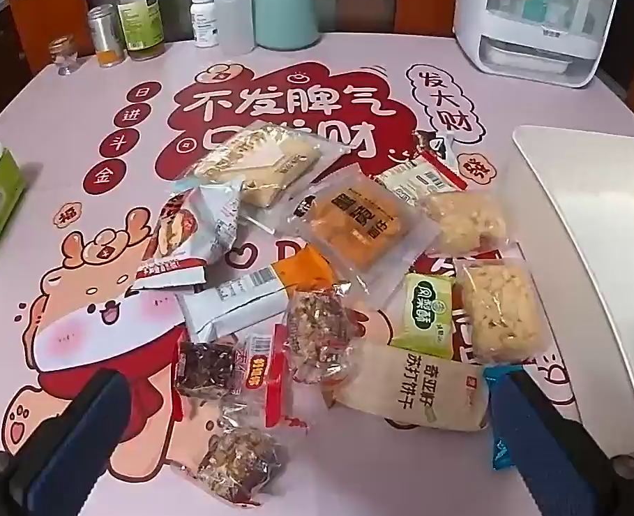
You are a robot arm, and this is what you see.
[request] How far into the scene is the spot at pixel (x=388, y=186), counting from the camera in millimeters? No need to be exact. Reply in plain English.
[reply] Roughly 430 mm from the viewpoint.
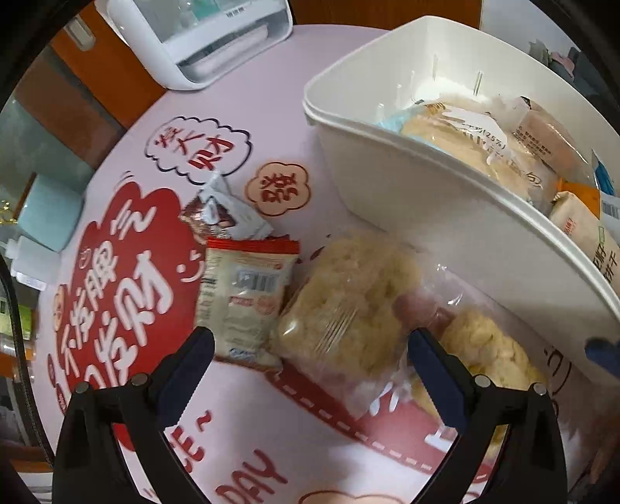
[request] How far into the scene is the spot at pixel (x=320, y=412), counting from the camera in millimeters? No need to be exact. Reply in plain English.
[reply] Roughly 123 mm from the viewpoint.
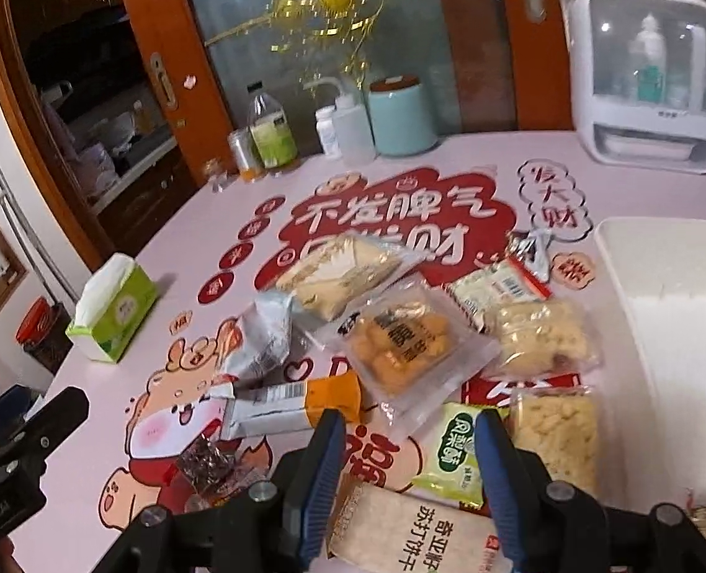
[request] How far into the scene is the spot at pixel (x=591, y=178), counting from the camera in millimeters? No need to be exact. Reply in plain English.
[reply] Roughly 454 mm from the viewpoint.
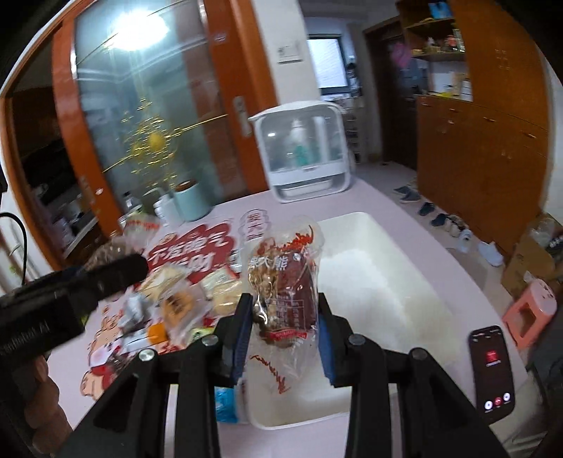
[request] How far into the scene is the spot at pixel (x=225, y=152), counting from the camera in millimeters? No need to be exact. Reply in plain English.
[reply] Roughly 755 mm from the viewpoint.
